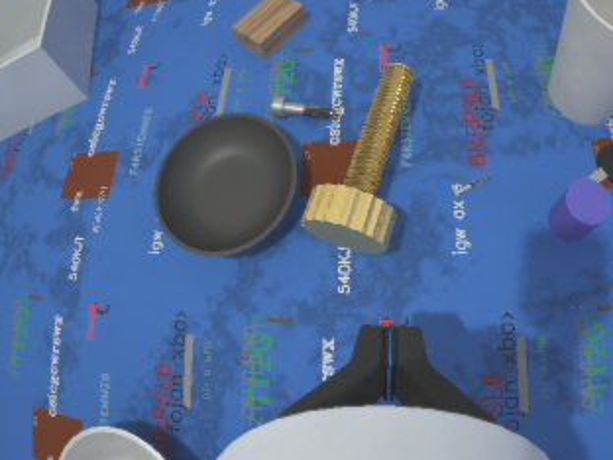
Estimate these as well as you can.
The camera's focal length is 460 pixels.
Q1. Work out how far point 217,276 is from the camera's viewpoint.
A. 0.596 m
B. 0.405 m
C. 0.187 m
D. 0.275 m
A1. D. 0.275 m

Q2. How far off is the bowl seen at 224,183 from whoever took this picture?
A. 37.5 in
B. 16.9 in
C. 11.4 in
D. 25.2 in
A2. C. 11.4 in

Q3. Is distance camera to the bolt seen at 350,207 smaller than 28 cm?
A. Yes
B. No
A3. A. Yes

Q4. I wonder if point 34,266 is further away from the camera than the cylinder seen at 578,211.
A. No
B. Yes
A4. B. Yes

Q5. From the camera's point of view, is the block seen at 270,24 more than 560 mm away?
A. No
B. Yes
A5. A. No

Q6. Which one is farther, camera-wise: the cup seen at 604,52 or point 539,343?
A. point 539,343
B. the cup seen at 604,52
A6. A. point 539,343

